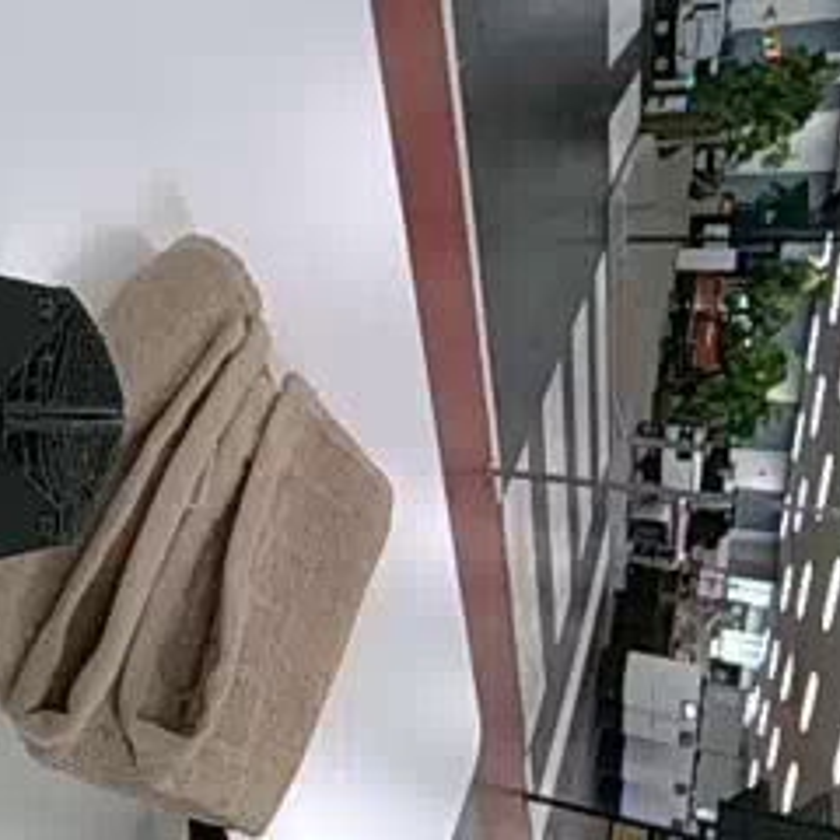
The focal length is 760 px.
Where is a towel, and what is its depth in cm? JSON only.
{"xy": [309, 561], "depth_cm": 33.8}
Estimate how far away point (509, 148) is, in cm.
356.4
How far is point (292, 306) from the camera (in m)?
0.41
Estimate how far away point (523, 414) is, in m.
4.22
